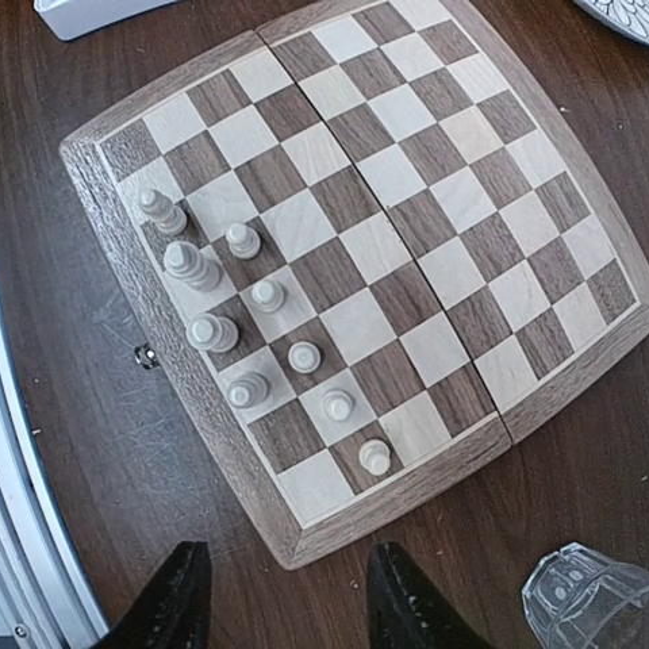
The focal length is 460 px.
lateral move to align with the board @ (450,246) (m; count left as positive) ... -0.088
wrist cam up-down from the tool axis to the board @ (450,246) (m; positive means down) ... -0.031
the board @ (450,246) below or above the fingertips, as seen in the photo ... above
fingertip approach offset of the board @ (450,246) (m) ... 0.165
